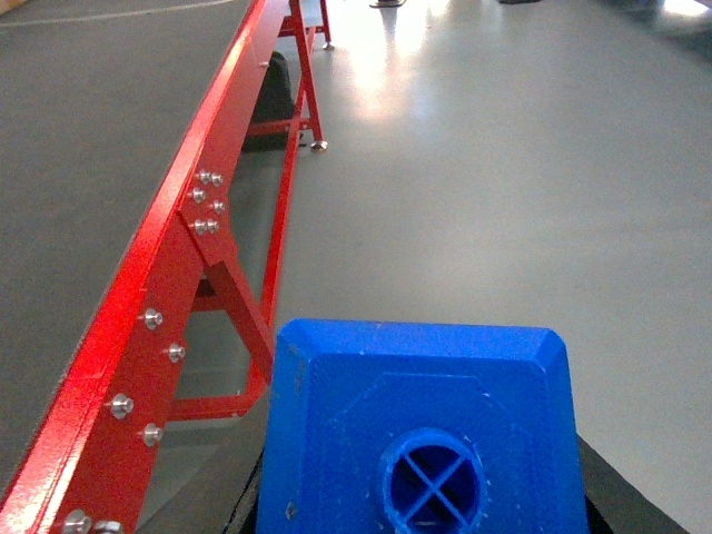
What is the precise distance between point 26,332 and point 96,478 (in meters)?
0.170

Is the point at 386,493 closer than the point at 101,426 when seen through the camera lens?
Yes

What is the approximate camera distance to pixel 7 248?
1.629 feet

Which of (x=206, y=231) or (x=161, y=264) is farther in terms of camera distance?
(x=206, y=231)

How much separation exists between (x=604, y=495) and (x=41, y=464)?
36.2cm

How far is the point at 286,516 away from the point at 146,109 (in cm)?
81.0

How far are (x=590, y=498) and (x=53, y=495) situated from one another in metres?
0.342

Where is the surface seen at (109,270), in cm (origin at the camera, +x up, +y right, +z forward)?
(0.7, -25.9, 45.1)

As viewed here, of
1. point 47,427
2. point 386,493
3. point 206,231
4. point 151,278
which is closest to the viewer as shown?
point 386,493

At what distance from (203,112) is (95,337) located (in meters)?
0.430

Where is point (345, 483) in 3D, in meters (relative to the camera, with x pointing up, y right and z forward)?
(-0.028, -0.003, 0.062)

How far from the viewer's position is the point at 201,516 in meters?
0.060

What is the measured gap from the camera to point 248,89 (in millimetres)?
899

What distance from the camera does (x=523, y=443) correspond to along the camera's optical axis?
0.063m

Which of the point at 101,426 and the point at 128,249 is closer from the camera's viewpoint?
the point at 101,426

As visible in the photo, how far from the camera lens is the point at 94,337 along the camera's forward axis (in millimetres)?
385

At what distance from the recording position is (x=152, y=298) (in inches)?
17.17

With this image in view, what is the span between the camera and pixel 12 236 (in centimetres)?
51.2

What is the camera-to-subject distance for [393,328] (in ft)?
0.232

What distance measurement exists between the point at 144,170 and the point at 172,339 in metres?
0.256

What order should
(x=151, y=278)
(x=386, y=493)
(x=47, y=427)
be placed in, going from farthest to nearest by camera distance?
(x=151, y=278)
(x=47, y=427)
(x=386, y=493)

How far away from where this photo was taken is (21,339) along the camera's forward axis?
0.396 metres

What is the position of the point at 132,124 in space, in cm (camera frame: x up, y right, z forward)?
(23.9, -36.1, 69.3)
